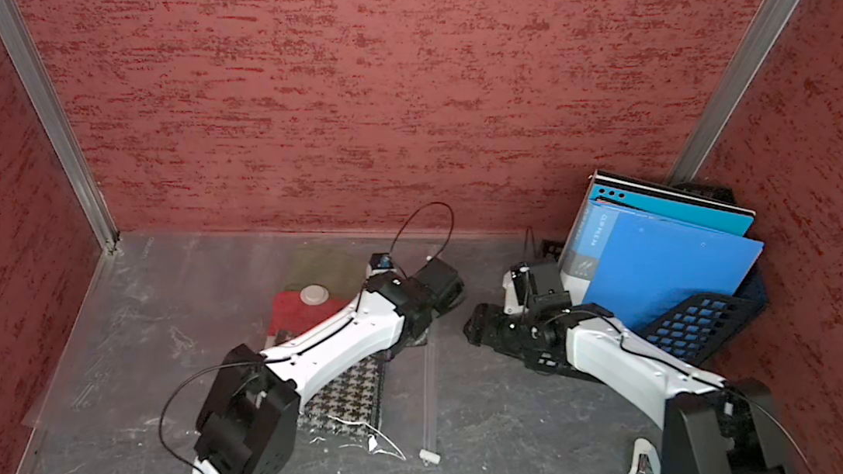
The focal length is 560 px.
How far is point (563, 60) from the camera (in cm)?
94.6
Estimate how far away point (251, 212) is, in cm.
121.7
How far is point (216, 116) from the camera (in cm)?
103.0
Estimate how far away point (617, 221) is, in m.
0.849
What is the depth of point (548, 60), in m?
0.947
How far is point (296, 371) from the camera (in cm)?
57.4
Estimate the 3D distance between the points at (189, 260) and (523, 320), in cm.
71.4
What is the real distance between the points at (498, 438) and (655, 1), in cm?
73.8
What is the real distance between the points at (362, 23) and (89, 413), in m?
0.799
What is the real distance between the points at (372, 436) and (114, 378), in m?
0.468
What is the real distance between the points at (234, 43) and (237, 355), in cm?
59.3
